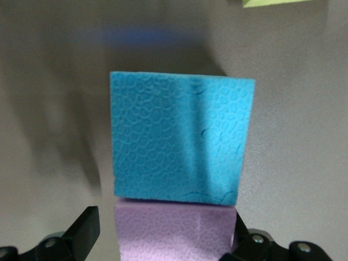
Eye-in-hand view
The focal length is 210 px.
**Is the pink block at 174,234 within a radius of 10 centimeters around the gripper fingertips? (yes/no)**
yes

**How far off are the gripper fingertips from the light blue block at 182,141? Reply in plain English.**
Approximately 9.0 centimeters.

